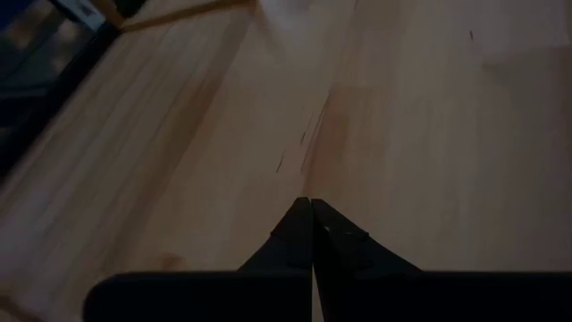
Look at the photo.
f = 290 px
the surface at (138, 92) depth (from camera):
322mm.
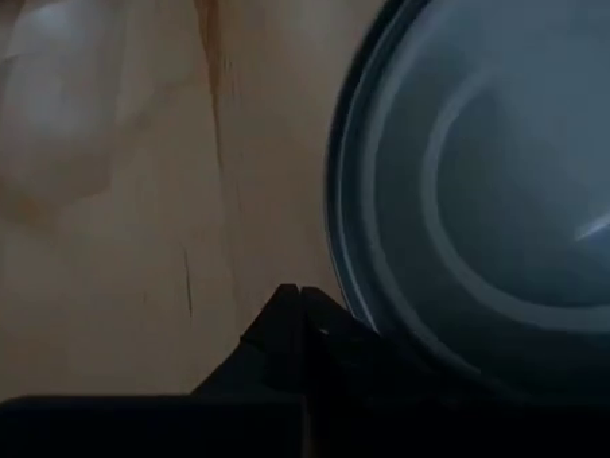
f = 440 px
the surface at (179, 109) depth (from camera):
170mm.
